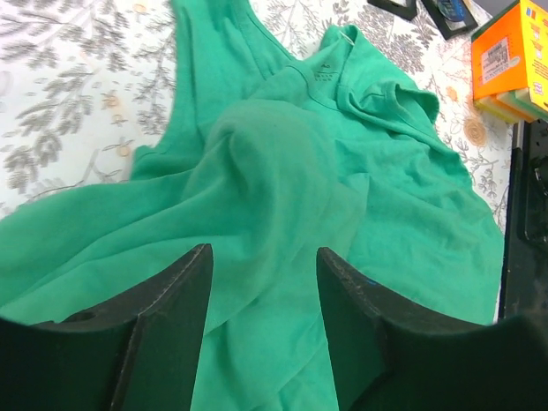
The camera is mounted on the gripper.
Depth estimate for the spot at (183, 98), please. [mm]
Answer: Roughly 287mm.
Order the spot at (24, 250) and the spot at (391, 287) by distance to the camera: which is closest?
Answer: Pretty sure it's the spot at (24, 250).
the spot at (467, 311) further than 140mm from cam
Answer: Yes.
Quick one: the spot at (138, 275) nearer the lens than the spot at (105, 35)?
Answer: Yes.
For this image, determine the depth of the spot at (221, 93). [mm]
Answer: 300mm or so.
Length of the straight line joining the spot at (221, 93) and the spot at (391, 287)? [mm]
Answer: Estimated: 225mm.
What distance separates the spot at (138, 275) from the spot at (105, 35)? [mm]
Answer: That's roughly 205mm.
